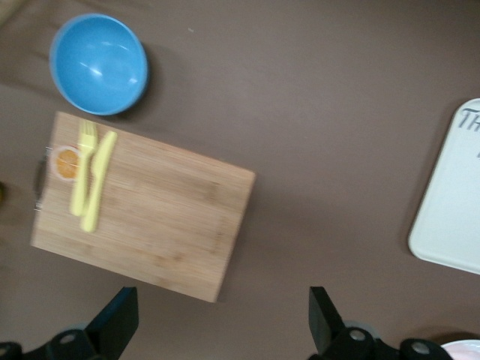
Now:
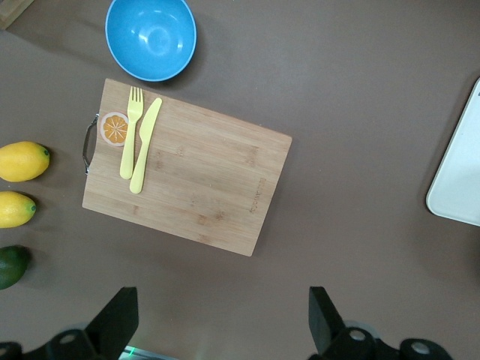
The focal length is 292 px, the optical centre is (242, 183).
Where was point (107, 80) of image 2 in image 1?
[59, 113]
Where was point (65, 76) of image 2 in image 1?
[18, 108]
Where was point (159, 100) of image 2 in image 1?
[113, 133]
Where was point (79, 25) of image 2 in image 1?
[33, 57]
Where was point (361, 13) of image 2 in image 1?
[326, 43]
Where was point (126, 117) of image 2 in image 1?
[78, 151]
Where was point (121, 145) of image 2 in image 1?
[73, 180]
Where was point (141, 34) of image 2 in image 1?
[92, 67]
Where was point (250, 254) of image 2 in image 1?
[212, 300]
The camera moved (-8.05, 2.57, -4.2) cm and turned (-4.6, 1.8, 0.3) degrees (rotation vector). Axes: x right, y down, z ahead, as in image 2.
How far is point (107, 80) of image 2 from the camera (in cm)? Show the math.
In image 1: (59, 113)
Lens distortion: small
Corrected for the turn = (59, 113) rotated by (4.6, -1.8, -0.3) degrees = (41, 87)
Parallax in x = 41 - 107 = -66 px
Pixels from centre = 41 - 242 = -201 px
Depth = (focal length · move right - pixels from centre · move ahead) / parallax = (292 · (-8.05) - (-201) · (-4.2)) / (-66) = (-2350.6 - 844.2) / (-66) = -3194.8 / (-66) = 48.4 cm
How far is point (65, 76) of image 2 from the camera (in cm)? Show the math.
In image 1: (18, 108)
Lens distortion: small
Corrected for the turn = (18, 108) rotated by (4.6, -1.8, -0.3) degrees = (-3, 81)
Parallax in x = -3 - 65 = -68 px
Pixels from centre = -3 - 242 = -245 px
Depth = (focal length · move right - pixels from centre · move ahead) / parallax = (292 · (-8.05) - (-245) · (-4.2)) / (-68) = (-2350.6 - 1029) / (-68) = -3379.6 / (-68) = 49.7 cm
